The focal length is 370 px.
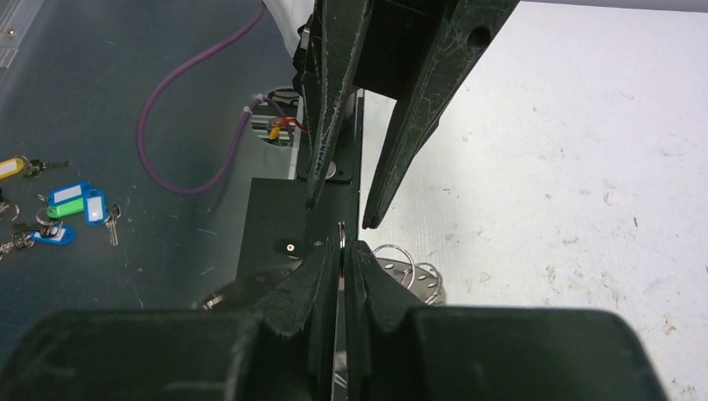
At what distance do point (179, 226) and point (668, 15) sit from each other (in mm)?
835

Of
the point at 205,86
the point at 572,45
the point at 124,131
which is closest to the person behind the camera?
the point at 124,131

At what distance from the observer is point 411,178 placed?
476 millimetres

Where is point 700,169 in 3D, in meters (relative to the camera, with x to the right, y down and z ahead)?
(0.467, -0.042, 0.503)

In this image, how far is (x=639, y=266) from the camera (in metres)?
0.44

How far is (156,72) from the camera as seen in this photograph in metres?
0.53

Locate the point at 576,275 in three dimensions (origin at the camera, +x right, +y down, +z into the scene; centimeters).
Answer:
(25.9, 8.7, 43.3)

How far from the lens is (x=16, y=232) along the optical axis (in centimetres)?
41.8

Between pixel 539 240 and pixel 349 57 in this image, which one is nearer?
pixel 349 57

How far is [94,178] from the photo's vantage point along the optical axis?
452mm

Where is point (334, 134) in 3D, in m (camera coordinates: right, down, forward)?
(-0.007, -0.025, 0.140)

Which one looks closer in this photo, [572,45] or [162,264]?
[162,264]

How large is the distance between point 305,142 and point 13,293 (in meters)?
0.36

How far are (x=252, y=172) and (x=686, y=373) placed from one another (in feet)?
1.74

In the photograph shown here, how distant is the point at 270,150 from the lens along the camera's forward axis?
1.586 ft

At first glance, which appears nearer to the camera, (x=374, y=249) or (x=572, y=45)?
(x=374, y=249)

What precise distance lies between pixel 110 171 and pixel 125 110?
9.5 cm

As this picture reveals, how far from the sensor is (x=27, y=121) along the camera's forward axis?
0.48m

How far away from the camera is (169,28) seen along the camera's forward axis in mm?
563

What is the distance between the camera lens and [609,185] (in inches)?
19.10

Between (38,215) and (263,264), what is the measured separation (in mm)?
271

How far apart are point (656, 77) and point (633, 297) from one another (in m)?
0.36

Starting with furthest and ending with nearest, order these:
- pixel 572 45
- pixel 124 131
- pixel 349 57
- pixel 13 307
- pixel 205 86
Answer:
pixel 572 45 > pixel 205 86 > pixel 124 131 > pixel 13 307 > pixel 349 57
